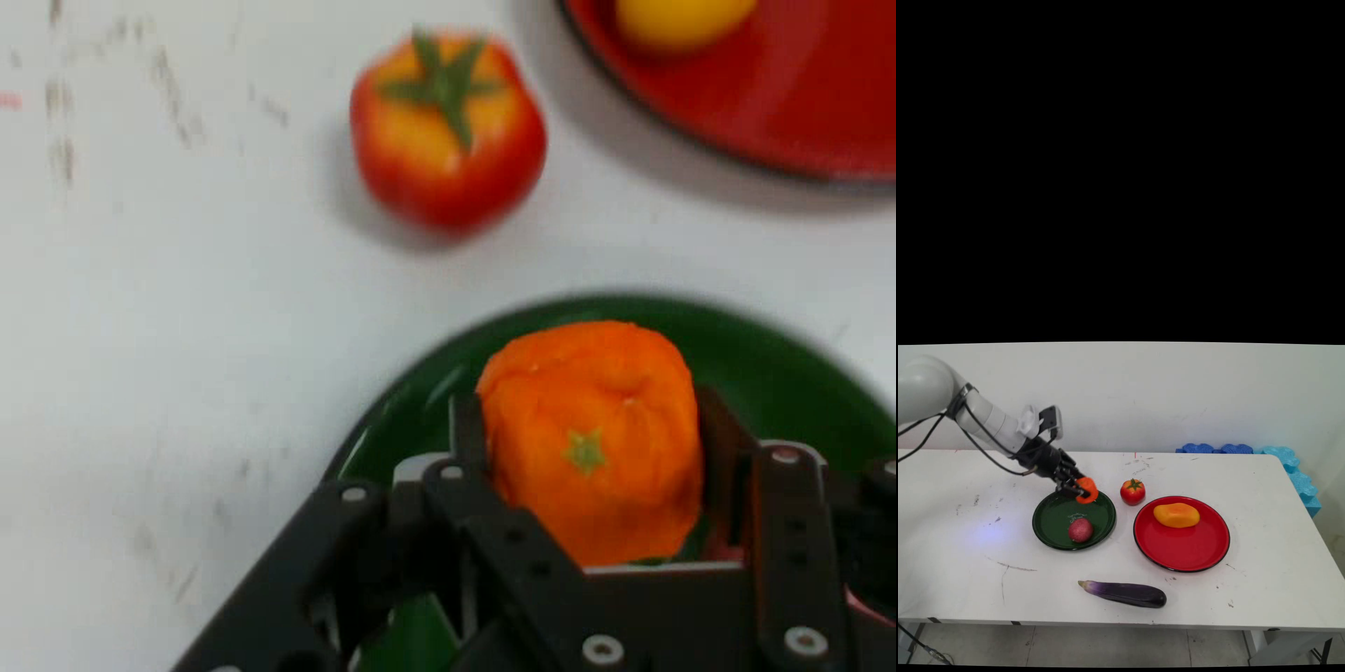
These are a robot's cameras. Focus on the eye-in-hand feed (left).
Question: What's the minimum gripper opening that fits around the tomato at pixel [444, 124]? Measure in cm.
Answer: 6.4

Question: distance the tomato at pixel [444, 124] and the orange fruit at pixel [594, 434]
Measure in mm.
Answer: 152

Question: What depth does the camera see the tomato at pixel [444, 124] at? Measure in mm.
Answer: 286

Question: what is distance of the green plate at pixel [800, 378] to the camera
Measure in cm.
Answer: 28.0

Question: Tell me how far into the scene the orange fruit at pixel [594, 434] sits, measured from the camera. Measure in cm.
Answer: 16.7

